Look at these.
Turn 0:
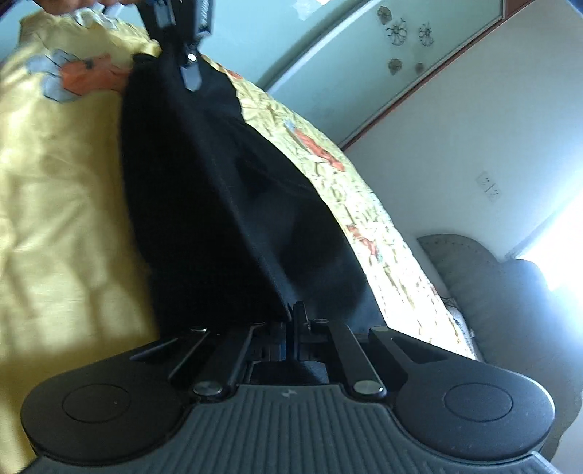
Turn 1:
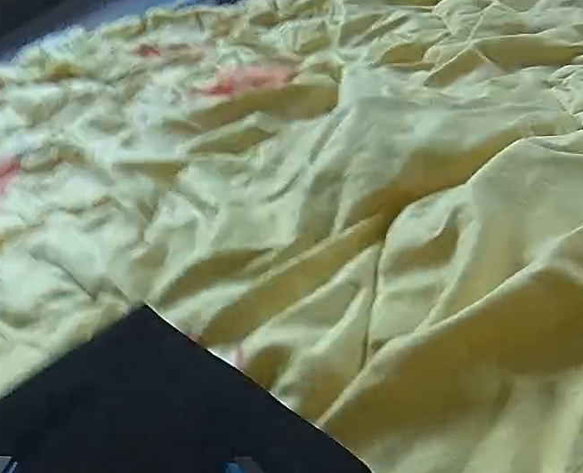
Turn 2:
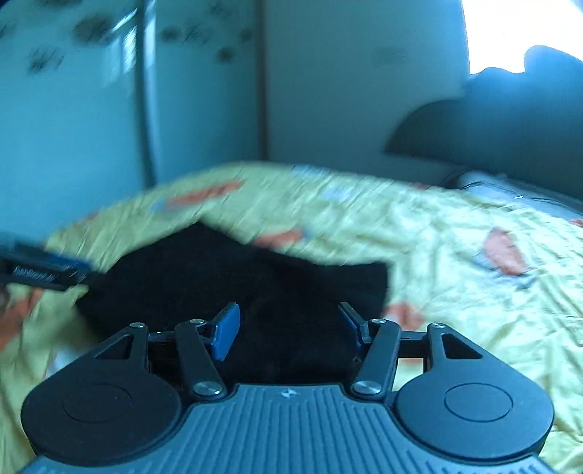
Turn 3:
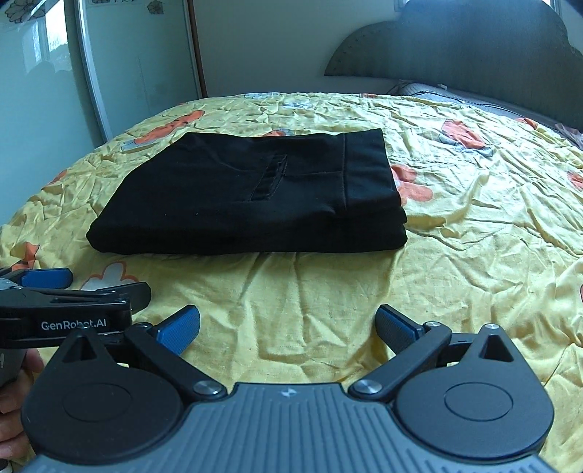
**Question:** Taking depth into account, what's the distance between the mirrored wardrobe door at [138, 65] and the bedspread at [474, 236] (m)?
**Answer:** about 1.57m

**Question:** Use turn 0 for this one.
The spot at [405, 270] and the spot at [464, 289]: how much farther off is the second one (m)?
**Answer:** about 0.78m

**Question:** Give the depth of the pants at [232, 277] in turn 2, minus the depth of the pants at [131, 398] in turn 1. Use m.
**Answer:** 0.06m

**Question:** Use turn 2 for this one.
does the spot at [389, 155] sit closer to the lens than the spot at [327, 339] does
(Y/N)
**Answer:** N

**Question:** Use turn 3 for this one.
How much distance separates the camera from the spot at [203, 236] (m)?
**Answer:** about 0.18m

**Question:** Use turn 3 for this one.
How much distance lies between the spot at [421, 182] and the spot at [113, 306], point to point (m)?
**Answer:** about 0.28m

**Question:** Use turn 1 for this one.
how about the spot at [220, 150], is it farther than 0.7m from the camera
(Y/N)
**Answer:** N

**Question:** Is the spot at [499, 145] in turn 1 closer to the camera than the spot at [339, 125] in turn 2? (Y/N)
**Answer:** Y

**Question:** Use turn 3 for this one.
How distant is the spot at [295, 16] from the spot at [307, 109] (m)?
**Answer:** about 1.05m

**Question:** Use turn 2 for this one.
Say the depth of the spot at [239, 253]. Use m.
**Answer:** about 0.29m

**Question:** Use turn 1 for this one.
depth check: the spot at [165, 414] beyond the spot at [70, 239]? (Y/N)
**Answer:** N

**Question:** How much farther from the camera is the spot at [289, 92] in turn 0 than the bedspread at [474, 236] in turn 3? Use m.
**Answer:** 0.86m

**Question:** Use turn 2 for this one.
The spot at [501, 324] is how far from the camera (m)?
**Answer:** about 0.20m

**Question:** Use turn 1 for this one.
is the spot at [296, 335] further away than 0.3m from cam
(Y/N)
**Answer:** N

